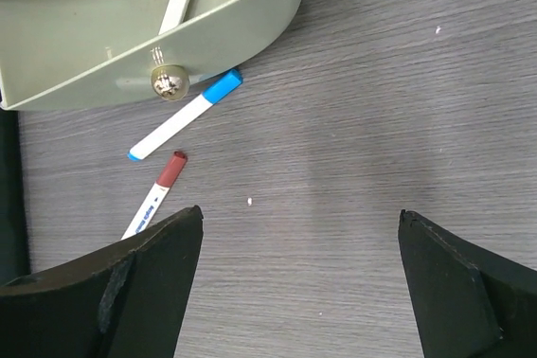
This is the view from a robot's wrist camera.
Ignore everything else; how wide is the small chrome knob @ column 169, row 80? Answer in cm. Just about 2.2cm.
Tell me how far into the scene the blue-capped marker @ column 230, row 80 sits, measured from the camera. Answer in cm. 27.0cm from the camera.
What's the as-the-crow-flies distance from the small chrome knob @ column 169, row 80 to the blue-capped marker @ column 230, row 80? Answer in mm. Somewhere around 55mm.
